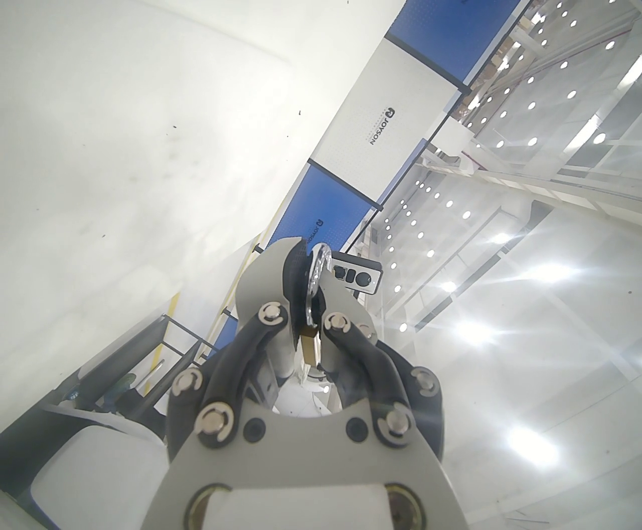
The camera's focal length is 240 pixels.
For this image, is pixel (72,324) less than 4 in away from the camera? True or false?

false

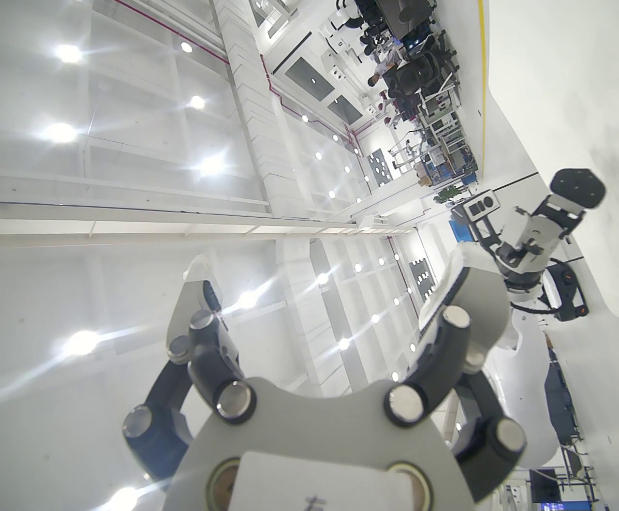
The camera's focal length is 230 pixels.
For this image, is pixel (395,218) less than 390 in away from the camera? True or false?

true

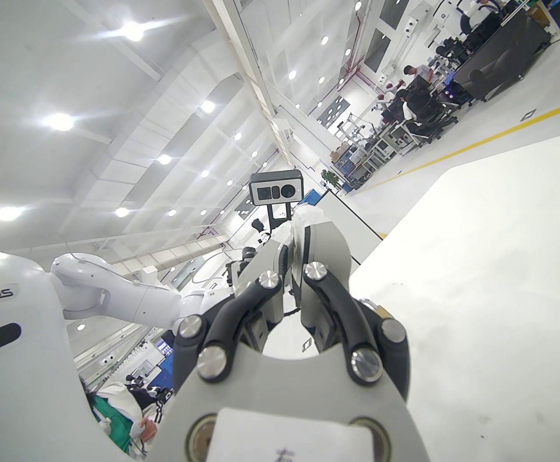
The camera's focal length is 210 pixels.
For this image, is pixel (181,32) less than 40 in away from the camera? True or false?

false

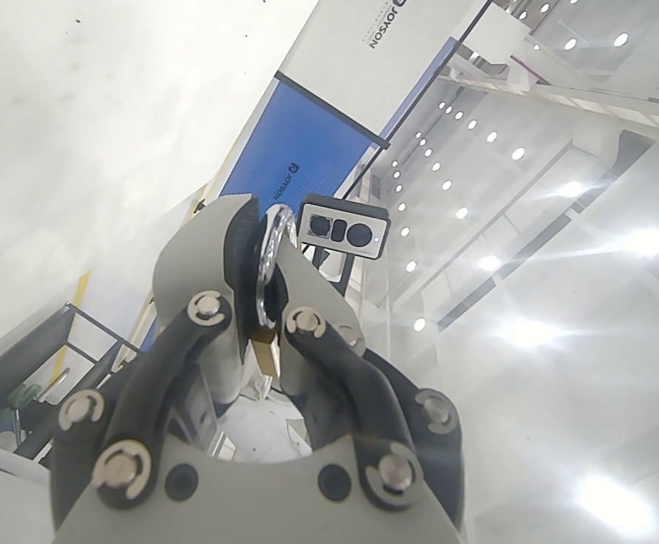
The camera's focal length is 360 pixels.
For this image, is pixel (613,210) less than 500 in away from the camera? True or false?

true

